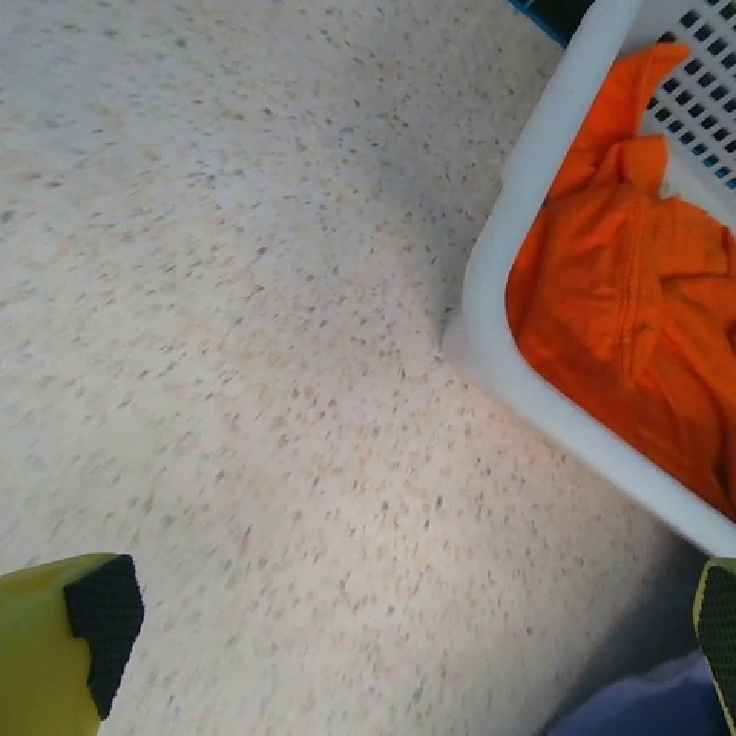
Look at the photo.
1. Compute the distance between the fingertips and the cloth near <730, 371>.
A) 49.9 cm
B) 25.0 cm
B) 25.0 cm
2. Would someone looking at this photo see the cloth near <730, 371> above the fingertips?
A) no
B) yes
B) yes
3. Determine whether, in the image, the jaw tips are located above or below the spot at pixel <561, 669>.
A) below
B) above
B) above
